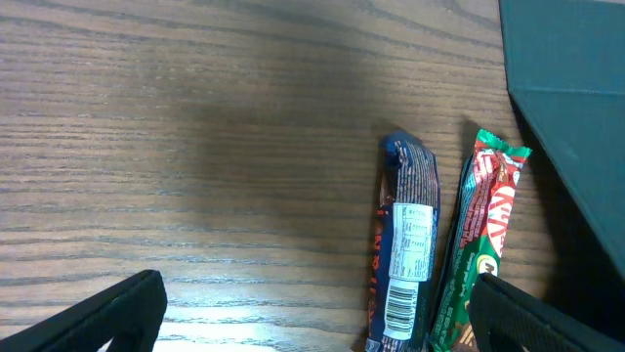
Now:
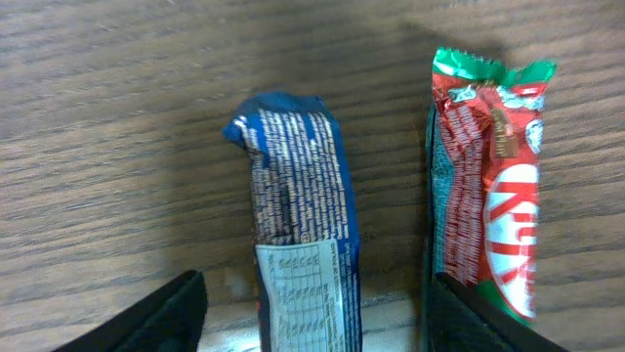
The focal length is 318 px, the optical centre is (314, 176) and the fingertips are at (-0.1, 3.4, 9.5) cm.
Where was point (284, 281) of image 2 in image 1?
[411, 220]
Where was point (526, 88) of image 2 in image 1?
[516, 157]
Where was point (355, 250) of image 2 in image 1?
[438, 215]
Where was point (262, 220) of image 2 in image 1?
[402, 190]
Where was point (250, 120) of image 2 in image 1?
[402, 143]
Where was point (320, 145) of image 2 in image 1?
[429, 163]
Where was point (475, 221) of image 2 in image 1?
[482, 209]
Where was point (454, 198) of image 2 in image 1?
[474, 199]
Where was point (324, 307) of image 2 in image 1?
[425, 237]
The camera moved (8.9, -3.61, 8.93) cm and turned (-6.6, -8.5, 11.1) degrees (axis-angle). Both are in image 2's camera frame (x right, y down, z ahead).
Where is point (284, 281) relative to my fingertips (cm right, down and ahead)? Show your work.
Match in image 1: (411, 220)
Lens distortion: small
With the camera's turn undone = (411, 220) rotated by (6.6, 8.5, -11.1) degrees = (468, 160)
Disparity in x = 468 - 284 = 184 px
Pixels from centre = 468 - 314 = 154 px
Depth = (focal length × move right - pixels from centre × move ahead) / disparity = (318 × 8.9 - 154 × 8.93) / 184 = (2830.2 - 1375.22) / 184 = 1454.98 / 184 = 7.9 cm
Right of the camera = (x - centre x) × depth / focal length = (284 - 314) × 7.9 / 318 = -0.7 cm
Down from the camera = (y - centre y) × depth / focal length = (281 - 176) × 7.9 / 318 = 2.6 cm
Offset = (right, down, depth) - fingertips = (-0.7, 2.6, 7.9) - (-0.1, 3.4, 9.5) = (-0.6, -0.8, -1.6) cm
Between the fingers? maybe
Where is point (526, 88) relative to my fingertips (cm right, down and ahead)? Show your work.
Match in image 1: (516, 157)
Lens distortion: small
With the camera's turn undone = (516, 157) rotated by (6.6, 8.5, -11.1) degrees = (582, 66)
Disparity in x = 582 - 526 = 56 px
Pixels from centre = 582 - 314 = 268 px
Depth = (focal length × move right - pixels from centre × move ahead) / disparity = (318 × 8.9 - 268 × 8.93) / 56 = (2830.2 - 2393.24) / 56 = 436.96 / 56 = 7.8 cm
Right of the camera = (x - centre x) × depth / focal length = (526 - 314) × 7.8 / 318 = 5.2 cm
Down from the camera = (y - centre y) × depth / focal length = (88 - 176) × 7.8 / 318 = -2.2 cm
Offset = (right, down, depth) - fingertips = (5.2, -2.2, 7.8) - (-0.1, 3.4, 9.5) = (5.3, -5.6, -1.7) cm
Between the fingers? no
